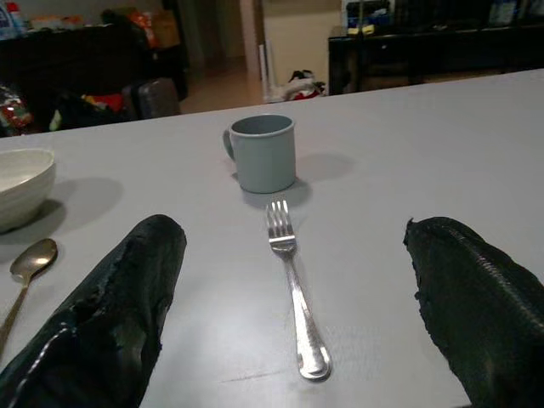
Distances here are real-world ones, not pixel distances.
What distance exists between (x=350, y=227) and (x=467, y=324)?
10.77 inches

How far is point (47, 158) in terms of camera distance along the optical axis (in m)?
0.438

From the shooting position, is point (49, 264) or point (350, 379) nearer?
point (350, 379)

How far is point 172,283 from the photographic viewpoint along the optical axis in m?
0.093

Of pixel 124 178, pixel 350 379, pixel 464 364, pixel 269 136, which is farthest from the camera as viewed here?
pixel 124 178

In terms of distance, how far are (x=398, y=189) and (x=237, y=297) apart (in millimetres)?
230

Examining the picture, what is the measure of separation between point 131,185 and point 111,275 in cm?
44.3

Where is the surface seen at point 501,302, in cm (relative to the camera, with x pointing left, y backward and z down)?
(-4.3, -6.5, 1.9)

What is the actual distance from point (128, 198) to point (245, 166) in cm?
16.4

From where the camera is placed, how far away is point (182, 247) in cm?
10.2

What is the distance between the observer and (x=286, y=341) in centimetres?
24.0

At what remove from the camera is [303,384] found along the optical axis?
0.694 feet

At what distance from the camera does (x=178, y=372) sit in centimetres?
22.7

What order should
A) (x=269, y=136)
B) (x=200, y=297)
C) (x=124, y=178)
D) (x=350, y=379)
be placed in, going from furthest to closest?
1. (x=124, y=178)
2. (x=269, y=136)
3. (x=200, y=297)
4. (x=350, y=379)

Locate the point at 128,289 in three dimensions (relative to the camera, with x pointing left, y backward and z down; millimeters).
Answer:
(28, -67, 17)

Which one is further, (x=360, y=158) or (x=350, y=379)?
(x=360, y=158)

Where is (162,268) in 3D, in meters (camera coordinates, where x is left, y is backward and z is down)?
(0.026, -0.081, 0.016)

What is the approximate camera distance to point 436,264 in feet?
0.278

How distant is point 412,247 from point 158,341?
2.78 inches

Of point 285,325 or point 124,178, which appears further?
point 124,178

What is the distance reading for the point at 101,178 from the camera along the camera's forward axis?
0.505 metres

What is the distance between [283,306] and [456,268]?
20.3 centimetres

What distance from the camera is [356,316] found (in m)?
0.251
